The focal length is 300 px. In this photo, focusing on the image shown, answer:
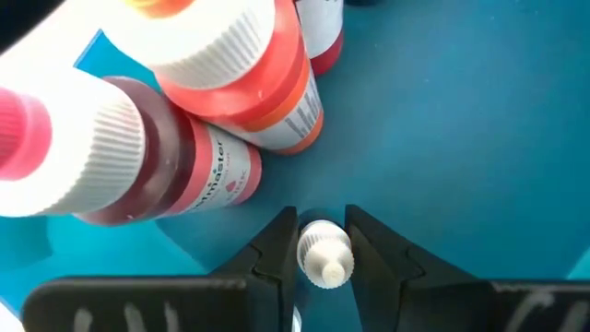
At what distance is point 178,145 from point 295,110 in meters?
0.031

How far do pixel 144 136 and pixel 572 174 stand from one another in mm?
157

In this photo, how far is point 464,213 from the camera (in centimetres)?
12.6

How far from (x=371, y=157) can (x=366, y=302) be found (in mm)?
67

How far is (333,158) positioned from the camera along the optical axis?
13.5 cm

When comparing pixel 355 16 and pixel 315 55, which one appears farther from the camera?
pixel 355 16

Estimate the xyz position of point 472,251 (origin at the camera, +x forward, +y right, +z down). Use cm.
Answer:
(12.5, 7.4, 3.5)

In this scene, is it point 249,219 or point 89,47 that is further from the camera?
point 249,219

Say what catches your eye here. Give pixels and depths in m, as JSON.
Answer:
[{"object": "small white-capped bottle", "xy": [324, 254], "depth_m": 0.085}]

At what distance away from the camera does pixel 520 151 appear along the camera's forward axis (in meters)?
0.125

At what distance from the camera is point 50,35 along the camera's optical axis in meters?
0.158

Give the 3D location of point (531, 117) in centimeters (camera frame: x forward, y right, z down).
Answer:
(12.5, 9.9, -2.2)

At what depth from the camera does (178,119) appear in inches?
2.58

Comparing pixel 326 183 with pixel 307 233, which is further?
pixel 326 183

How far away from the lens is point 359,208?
10.2cm

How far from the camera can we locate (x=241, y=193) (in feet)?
0.380

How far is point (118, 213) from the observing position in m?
0.061

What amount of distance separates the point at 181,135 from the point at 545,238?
0.472ft
